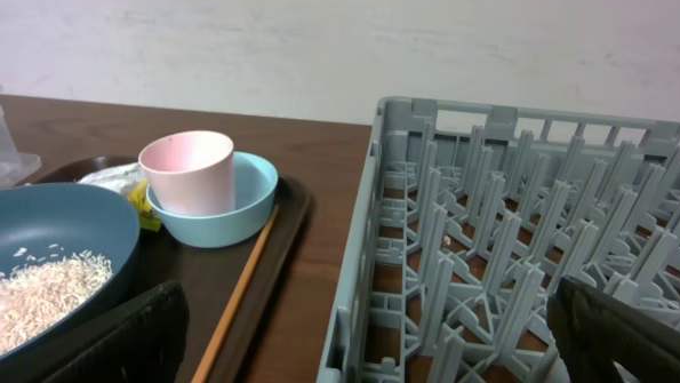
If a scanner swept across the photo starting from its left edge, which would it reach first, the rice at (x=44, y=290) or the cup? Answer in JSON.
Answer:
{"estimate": "the rice"}
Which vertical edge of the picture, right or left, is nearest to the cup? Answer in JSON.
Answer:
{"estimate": "left"}
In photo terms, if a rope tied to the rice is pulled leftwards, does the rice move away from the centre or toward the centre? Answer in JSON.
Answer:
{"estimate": "away from the centre"}
